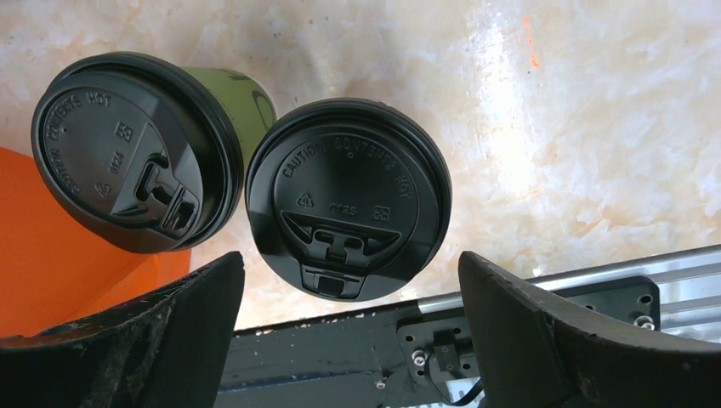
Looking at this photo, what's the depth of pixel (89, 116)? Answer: 14.6 cm
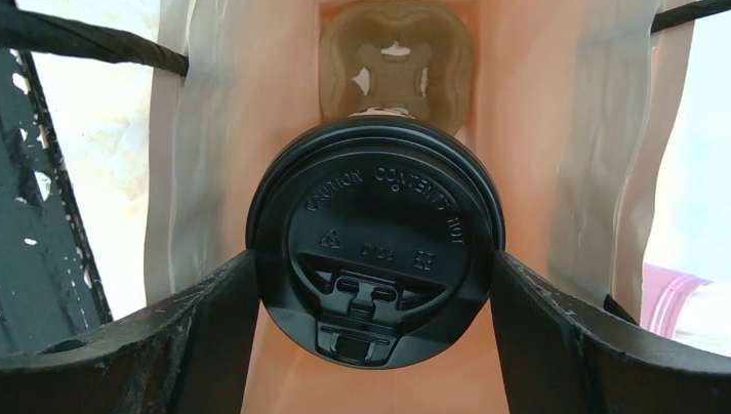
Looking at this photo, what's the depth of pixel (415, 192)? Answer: 13.3 cm
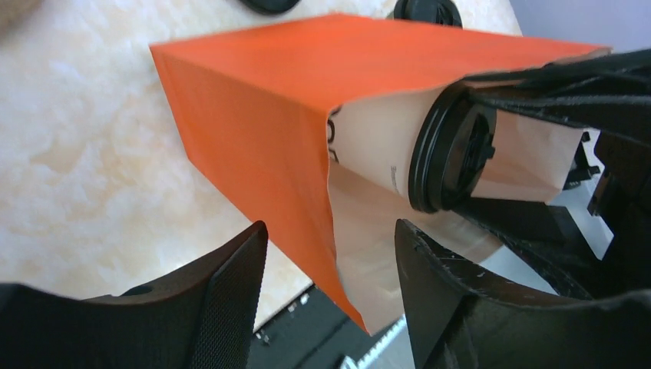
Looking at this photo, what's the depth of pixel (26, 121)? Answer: 27.9 cm
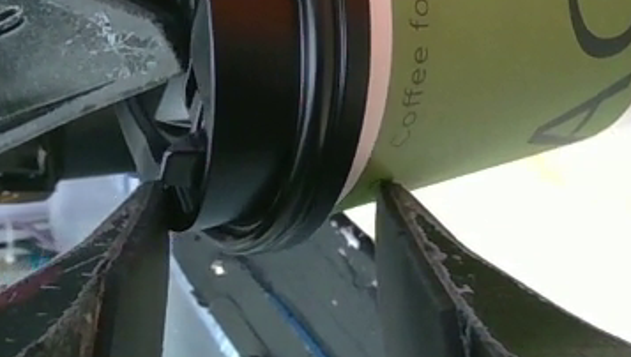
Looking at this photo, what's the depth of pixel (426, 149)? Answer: 13.8 cm
